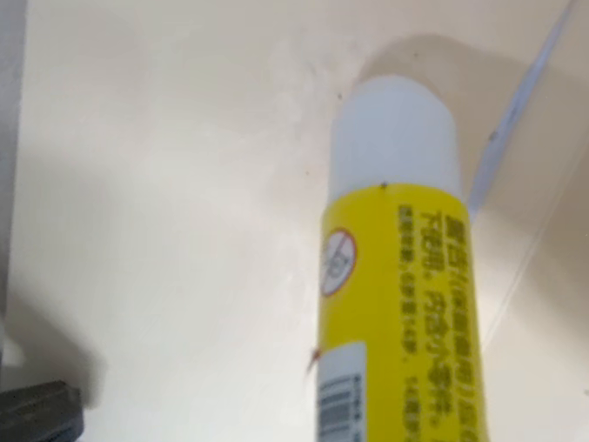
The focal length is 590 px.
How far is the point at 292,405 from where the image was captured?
0.15m

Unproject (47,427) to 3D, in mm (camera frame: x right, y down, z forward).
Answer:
(-54, 44, 146)

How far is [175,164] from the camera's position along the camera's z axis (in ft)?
0.43

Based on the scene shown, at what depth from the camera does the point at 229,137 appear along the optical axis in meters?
0.13

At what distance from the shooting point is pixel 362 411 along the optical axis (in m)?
0.08

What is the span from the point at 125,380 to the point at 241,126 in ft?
0.24

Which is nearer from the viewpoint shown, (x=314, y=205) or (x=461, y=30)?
(x=461, y=30)

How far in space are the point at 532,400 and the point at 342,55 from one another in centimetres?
8.9

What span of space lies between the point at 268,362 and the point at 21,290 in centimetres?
6.1

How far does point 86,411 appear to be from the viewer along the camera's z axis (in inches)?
6.61

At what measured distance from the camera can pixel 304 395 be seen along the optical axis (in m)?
0.15

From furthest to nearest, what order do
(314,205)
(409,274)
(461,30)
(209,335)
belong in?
(209,335) → (314,205) → (461,30) → (409,274)

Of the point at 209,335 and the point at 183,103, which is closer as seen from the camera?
the point at 183,103

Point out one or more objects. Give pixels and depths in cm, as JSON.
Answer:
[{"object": "yellow glue stick", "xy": [400, 378], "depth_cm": 7.6}]

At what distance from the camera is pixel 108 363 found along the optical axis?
159 millimetres

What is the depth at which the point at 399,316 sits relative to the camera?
0.261 ft

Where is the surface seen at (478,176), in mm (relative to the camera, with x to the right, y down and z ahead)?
(38, -9, 117)

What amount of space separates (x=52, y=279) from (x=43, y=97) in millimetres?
42
